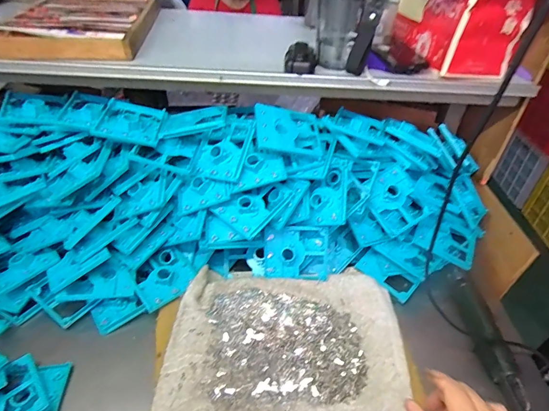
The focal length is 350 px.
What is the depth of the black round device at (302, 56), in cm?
59.8
